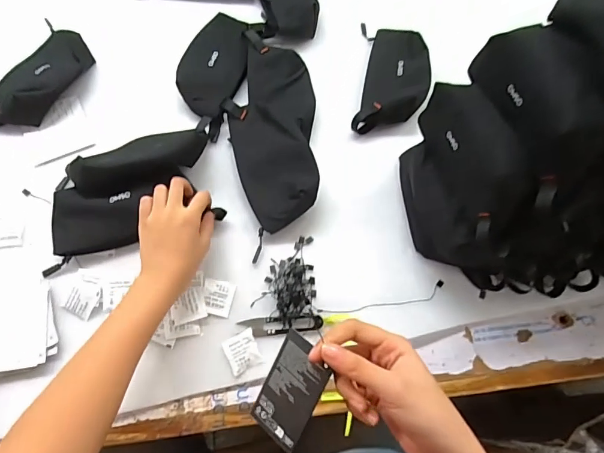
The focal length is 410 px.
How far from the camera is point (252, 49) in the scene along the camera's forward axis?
2.064 feet

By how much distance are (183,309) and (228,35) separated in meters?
0.437

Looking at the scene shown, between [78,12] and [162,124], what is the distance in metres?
0.281

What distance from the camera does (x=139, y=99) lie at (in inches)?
24.35

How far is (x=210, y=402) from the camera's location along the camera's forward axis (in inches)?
18.14

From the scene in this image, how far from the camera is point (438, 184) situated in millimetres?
511

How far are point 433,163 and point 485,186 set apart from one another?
0.292 feet

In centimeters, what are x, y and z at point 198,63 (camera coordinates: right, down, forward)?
(-16.3, -25.5, 61.5)

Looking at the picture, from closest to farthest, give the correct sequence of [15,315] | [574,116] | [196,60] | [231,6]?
1. [574,116]
2. [15,315]
3. [196,60]
4. [231,6]

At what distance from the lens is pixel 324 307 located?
1.687 feet

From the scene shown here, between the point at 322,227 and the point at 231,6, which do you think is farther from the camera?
the point at 231,6

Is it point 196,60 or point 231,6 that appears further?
point 231,6

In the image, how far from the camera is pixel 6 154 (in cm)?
54.6

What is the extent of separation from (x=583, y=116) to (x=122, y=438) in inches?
22.10

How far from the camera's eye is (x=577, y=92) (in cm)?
38.3

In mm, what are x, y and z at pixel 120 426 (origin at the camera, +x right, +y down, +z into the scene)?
(-204, 224, 440)

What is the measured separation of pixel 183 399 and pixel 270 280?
0.172 m

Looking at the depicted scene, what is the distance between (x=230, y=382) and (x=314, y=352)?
197 mm

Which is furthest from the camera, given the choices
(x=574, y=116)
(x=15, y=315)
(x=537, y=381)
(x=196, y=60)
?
(x=196, y=60)

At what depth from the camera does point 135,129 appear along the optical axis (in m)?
0.603

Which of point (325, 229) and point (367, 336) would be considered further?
point (325, 229)

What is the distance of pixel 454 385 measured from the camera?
51.0cm

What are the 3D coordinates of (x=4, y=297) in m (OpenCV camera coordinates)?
(-0.359, 0.086, 0.458)
